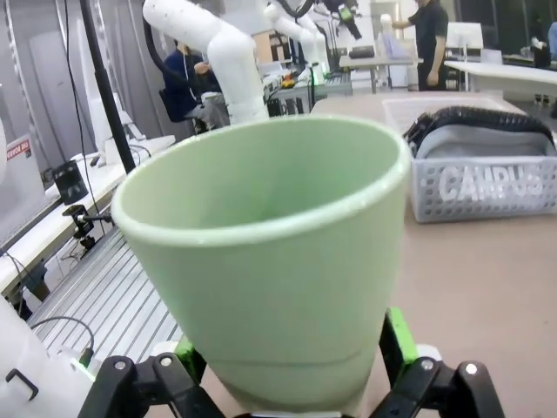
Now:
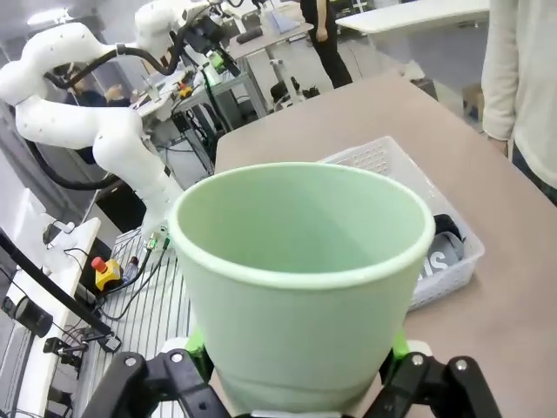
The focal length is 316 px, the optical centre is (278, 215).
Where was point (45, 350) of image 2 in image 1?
[65, 213]
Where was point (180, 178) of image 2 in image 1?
hidden
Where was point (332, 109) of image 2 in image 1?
hidden
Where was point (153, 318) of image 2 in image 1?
hidden
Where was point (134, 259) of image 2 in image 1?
hidden
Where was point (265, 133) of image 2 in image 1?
[365, 102]
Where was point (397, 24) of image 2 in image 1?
[501, 73]
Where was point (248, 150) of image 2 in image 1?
[347, 107]
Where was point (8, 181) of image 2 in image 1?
hidden
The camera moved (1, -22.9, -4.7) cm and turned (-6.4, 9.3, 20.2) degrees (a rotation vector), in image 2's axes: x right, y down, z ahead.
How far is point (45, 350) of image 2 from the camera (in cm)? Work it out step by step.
Same point in image 1: (65, 213)
Lens distortion: too large to triangulate
Estimated depth ≈ 61.6 cm
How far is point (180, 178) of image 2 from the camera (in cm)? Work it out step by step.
Same point in image 1: hidden, so can't triangulate
Estimated depth ≈ 253.4 cm
